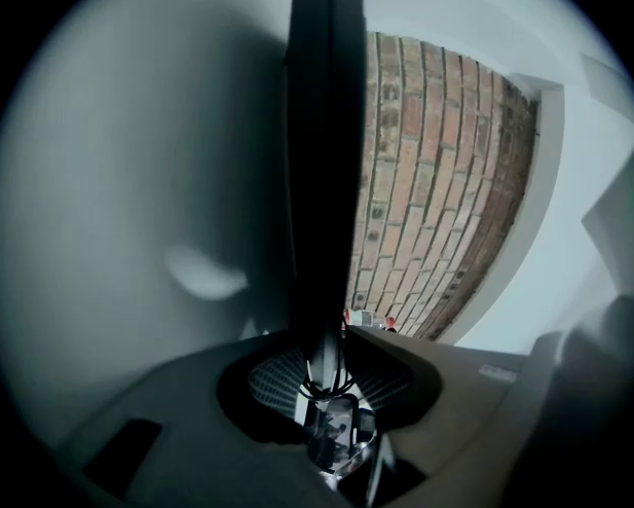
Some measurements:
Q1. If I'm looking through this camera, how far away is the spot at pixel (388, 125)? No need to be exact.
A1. 317 mm

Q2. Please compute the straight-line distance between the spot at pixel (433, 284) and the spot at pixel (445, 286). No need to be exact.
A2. 76 mm

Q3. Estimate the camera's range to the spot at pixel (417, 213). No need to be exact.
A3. 434 mm

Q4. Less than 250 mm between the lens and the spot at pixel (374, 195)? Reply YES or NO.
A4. NO

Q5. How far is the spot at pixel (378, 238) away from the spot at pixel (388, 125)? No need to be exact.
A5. 341 mm

